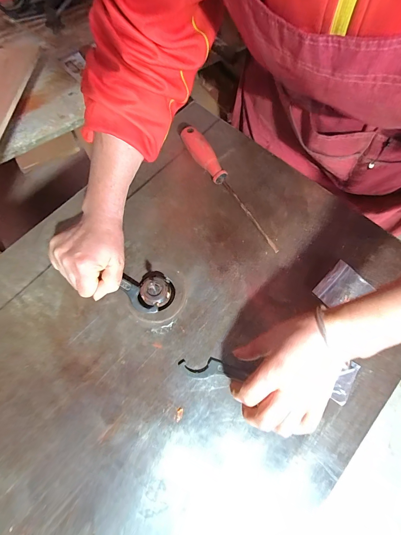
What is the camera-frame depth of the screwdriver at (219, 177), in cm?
44.5
